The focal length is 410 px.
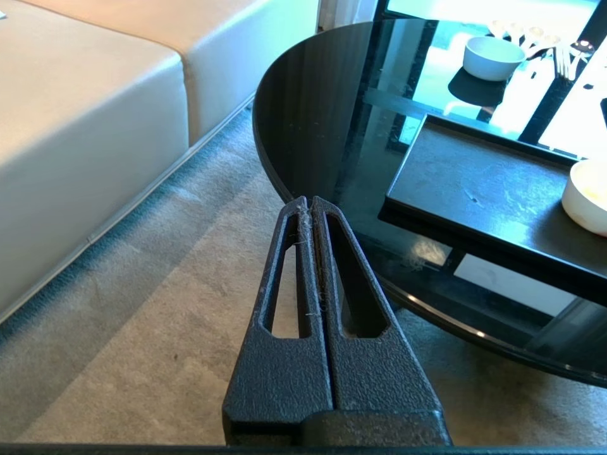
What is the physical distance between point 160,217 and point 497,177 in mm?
835

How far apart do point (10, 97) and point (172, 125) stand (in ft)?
1.186

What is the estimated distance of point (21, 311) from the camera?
0.864 meters

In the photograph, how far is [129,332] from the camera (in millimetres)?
864

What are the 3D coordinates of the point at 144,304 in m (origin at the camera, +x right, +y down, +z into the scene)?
(-0.363, 0.176, 0.917)

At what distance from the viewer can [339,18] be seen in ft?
6.774

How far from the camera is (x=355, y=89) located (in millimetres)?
783

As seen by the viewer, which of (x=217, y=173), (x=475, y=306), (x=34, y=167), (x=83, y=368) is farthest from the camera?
(x=217, y=173)

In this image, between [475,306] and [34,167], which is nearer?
[475,306]

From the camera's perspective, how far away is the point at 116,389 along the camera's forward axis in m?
0.775

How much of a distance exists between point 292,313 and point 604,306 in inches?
23.03

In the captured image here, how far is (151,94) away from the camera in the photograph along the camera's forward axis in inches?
33.91

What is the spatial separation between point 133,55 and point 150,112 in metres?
0.122

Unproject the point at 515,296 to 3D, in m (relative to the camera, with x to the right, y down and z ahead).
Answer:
(0.238, 0.079, 0.482)

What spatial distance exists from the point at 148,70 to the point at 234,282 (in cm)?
50.5

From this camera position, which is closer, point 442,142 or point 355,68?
point 442,142

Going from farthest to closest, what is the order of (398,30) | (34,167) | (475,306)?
(398,30)
(34,167)
(475,306)

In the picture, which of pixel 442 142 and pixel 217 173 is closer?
pixel 442 142

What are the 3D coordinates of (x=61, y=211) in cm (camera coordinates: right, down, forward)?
(-44.9, -2.9, 73.6)

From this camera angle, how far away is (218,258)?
103.5 cm

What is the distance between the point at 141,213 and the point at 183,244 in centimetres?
17.5

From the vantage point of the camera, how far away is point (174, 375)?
811 millimetres

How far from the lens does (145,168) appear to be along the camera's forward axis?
94.7cm
